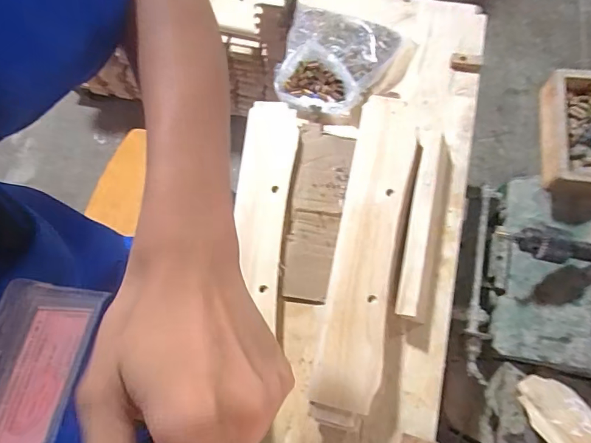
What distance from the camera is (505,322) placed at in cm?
74.1

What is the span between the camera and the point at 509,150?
1.58 metres

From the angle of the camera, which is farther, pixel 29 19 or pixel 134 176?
pixel 134 176

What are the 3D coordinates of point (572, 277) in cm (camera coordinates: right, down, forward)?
(43.7, 8.8, 68.9)

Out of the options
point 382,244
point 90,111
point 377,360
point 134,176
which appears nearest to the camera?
point 377,360

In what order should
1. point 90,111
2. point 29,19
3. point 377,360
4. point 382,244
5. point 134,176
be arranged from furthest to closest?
point 90,111, point 134,176, point 382,244, point 377,360, point 29,19

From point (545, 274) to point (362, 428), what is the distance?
39.7cm

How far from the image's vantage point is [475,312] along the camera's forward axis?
71.3 cm

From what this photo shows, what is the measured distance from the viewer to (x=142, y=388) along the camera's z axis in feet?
0.51

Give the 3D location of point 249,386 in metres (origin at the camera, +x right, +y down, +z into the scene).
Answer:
(-0.017, 0.062, 0.165)

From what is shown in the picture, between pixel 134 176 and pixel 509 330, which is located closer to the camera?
pixel 509 330

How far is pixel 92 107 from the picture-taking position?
162.0 centimetres

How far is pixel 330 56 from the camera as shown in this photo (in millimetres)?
727

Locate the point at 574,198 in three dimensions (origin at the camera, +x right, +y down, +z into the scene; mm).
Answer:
(433, -36, 678)

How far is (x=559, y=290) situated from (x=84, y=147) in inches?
62.78

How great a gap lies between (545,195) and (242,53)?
0.83 meters

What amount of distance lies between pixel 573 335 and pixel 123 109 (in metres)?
1.52

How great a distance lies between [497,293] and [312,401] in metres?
0.40

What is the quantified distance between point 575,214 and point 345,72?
442 mm

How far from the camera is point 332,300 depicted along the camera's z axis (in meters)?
0.60

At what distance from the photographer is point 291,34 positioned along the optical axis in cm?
80.7

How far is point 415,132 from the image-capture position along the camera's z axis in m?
0.69

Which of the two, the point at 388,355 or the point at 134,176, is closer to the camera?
the point at 388,355
